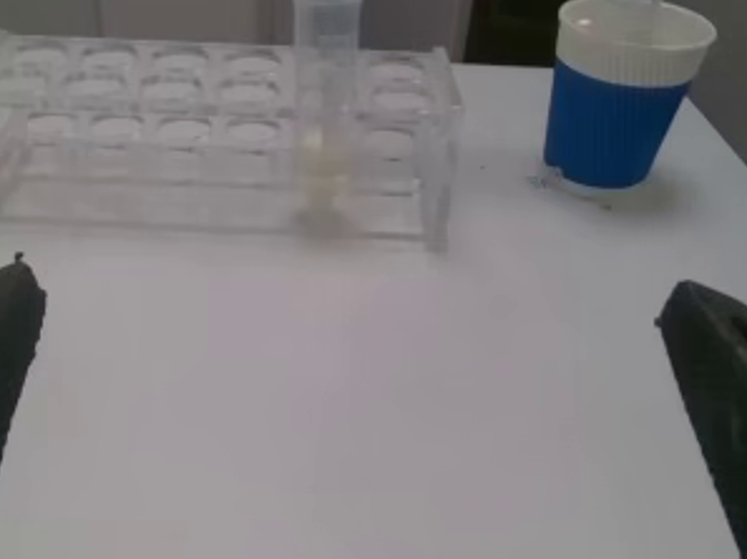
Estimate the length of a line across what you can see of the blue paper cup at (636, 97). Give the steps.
Actual size ≈ 6.4 cm
Edges: (553, 88), (681, 102)
Size in the image = √((681 − 553)² + (102 − 88)²) = 129 px
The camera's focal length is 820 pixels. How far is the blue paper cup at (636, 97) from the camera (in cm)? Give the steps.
Distance from the camera = focal length × actual size ÷ size in the image = 820 × 6.4 ÷ 129 = 40.7 cm
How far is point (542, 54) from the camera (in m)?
2.500
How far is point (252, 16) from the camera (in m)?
1.091
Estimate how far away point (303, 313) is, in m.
0.370
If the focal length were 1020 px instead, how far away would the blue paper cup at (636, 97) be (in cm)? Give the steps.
Distance from the camera = focal length × actual size ÷ size in the image = 1020 × 6.4 ÷ 129 = 50.6 cm
